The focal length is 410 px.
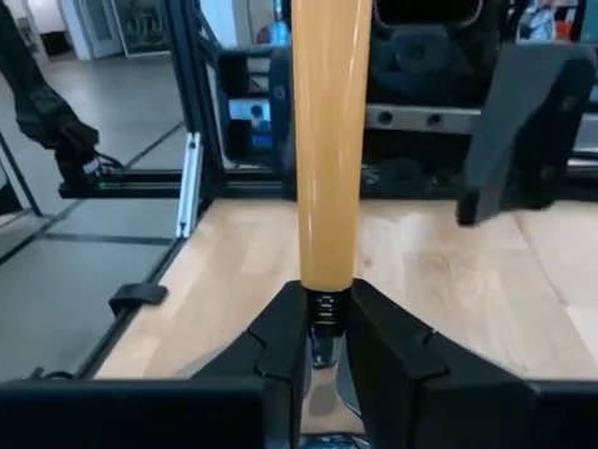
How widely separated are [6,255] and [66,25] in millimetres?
4013

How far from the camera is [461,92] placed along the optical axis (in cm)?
16.1

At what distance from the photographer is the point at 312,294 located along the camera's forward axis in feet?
0.318

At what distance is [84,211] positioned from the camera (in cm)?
283.8

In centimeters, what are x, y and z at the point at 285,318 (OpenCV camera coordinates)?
(-0.3, 1.8, 7.9)

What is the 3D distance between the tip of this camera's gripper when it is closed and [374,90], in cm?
9.9

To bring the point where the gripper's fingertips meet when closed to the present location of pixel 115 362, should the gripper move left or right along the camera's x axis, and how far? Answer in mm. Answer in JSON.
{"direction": "left", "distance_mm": 181}

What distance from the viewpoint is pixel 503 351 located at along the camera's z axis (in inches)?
14.06

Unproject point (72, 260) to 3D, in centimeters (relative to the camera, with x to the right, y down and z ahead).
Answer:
(-132.2, 20.7, 228.5)

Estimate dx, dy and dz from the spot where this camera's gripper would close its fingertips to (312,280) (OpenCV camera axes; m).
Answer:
(-0.003, -0.006, -0.014)

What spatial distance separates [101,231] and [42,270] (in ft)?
1.442

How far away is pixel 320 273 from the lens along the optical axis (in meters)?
0.094

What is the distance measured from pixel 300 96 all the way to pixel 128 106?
15.711ft

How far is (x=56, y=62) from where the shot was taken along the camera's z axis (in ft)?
17.517

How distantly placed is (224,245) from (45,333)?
167.8cm

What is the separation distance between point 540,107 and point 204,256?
44.6 centimetres

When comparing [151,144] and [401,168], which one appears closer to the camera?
[401,168]

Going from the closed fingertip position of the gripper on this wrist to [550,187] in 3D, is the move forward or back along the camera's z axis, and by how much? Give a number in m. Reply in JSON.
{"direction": "forward", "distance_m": 0.022}

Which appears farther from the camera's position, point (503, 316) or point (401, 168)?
point (503, 316)

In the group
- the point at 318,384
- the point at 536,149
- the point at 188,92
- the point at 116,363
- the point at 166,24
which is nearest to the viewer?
the point at 536,149

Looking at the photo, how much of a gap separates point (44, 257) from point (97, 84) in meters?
3.551

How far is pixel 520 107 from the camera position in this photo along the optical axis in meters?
0.125

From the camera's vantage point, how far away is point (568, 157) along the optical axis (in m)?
0.129

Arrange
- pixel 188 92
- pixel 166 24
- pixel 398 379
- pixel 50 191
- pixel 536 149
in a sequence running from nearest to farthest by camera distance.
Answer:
1. pixel 398 379
2. pixel 536 149
3. pixel 166 24
4. pixel 188 92
5. pixel 50 191

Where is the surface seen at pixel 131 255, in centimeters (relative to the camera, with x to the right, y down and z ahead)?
(-96.9, 17.6, 228.0)

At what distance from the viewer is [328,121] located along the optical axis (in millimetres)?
81

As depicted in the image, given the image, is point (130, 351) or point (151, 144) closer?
point (130, 351)
